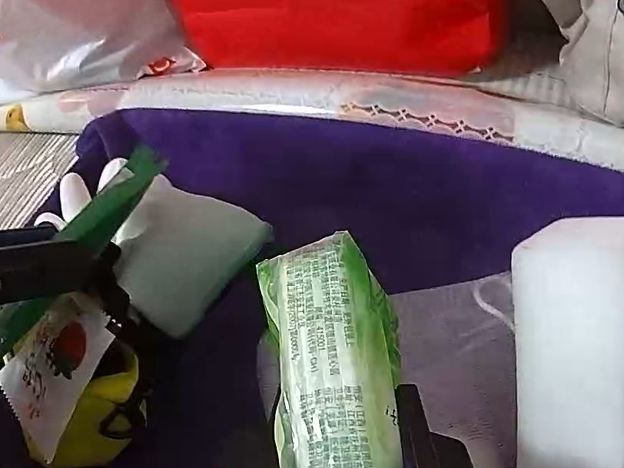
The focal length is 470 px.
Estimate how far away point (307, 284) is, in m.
0.110
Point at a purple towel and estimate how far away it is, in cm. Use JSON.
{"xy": [434, 210], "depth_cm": 20.4}
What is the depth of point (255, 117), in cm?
23.2
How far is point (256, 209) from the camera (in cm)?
23.4
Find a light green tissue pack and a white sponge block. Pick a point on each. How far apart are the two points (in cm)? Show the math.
Light green tissue pack: at (331, 317), depth ≈ 10.5 cm
White sponge block: at (583, 272), depth ≈ 9.1 cm
Difference across the image ≈ 5.4 cm
Depth difference = 10.5 - 9.1 = 1.4 cm
Straight-line distance = sqrt(difference across the image^2 + depth difference^2) = sqrt(5.4^2 + 1.4^2) = 5.6 cm
